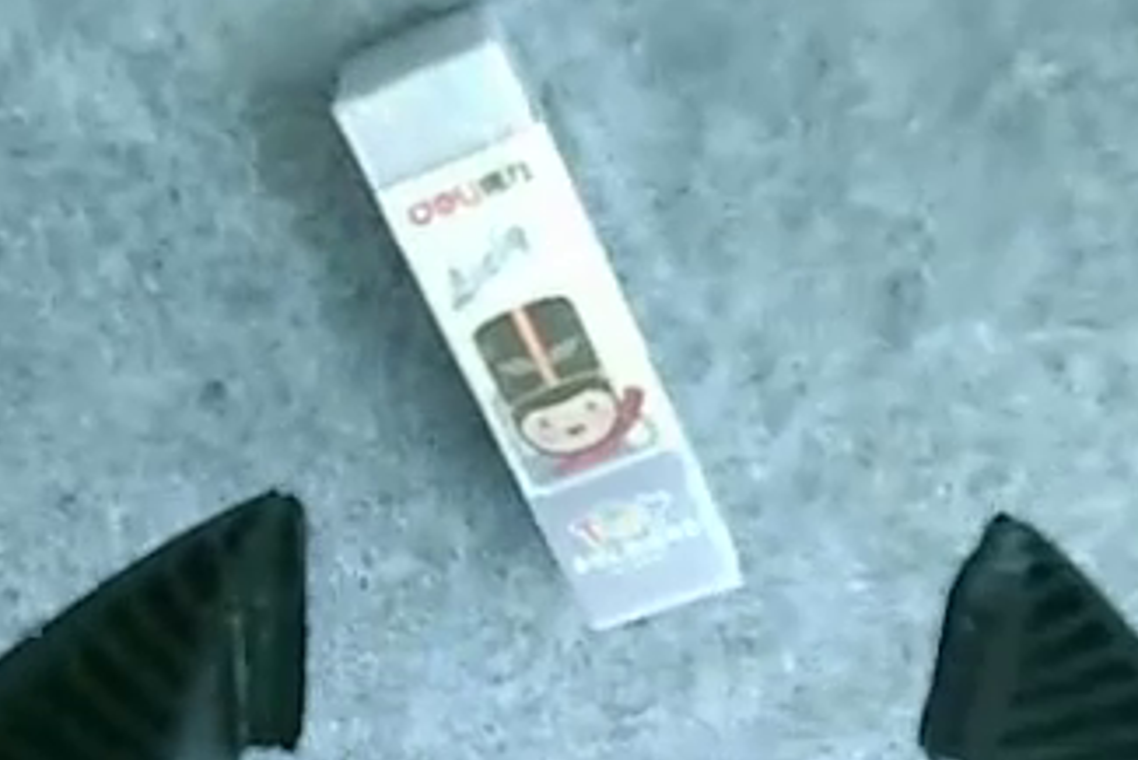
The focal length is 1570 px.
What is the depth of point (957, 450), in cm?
16.3
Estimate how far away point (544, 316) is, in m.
0.146
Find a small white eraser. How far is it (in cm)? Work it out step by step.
Location: (435, 113)
Endpoints: (459, 366), (618, 286)
Size in the image = √((618 - 459)² + (366 - 286)²) = 178 px
Actual size ≈ 1.7 cm
Depth = focal length · actual size / size in the image = 1570 · 1.7 / 178 = 15.0 cm
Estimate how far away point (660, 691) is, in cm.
17.6
